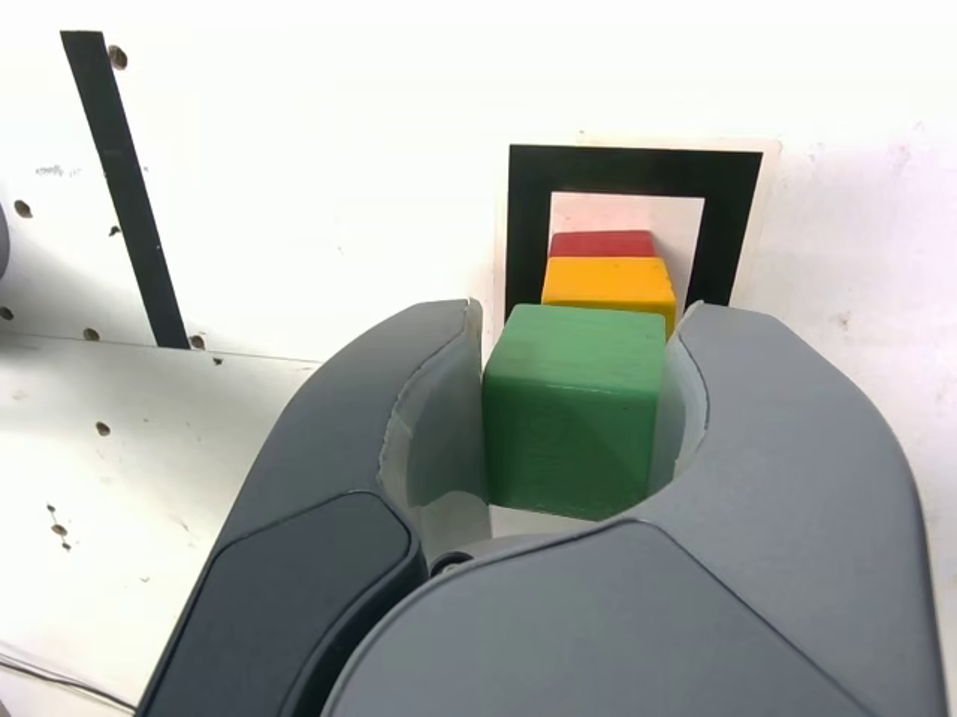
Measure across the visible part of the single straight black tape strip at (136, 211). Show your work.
Real size: about 14.8 cm
Edges: (82, 32), (178, 346)
Size in pixels = sqrt((178 - 82)^2 + (346 - 32)^2) = 328 px
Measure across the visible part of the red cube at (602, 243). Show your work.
Real size: about 4.1 cm
Edges: (550, 244), (654, 243)
Size in pixels = sqrt((654 - 550)^2 + (244 - 243)^2) = 104 px
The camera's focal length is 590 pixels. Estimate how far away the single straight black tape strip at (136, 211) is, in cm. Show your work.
Depth = focal length * real size / size in pixels = 590 * 14.8 / 328 = 26.6 cm
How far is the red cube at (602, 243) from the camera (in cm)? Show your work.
Depth = focal length * real size / size in pixels = 590 * 4.1 / 104 = 23.3 cm
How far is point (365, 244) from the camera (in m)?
0.266
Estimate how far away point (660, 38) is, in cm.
20.9
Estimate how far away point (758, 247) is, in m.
0.238
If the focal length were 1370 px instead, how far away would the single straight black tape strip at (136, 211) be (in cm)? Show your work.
Depth = focal length * real size / size in pixels = 1370 * 14.8 / 328 = 61.8 cm
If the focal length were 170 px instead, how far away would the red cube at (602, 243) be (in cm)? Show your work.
Depth = focal length * real size / size in pixels = 170 * 4.1 / 104 = 6.7 cm
